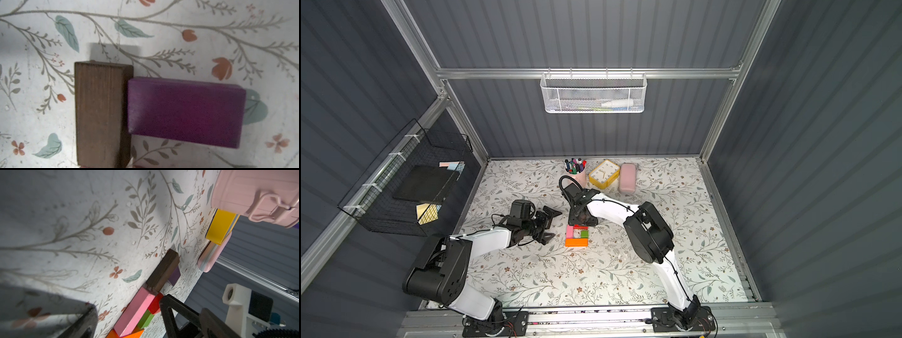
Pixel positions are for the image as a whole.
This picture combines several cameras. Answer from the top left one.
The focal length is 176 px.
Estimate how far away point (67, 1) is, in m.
0.105
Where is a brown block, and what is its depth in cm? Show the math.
Position in the image: (100, 114)
Opposite edges: (75, 116), (126, 118)
Span in the image = sqrt((126 - 75)^2 + (118 - 116)^2) = 51 px
Actual span: about 3.0 cm
Distance from the camera = focal length * actual span / span in the image = 176 * 3.0 / 51 = 10.4 cm
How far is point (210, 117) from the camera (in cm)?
8.8
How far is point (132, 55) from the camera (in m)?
0.104
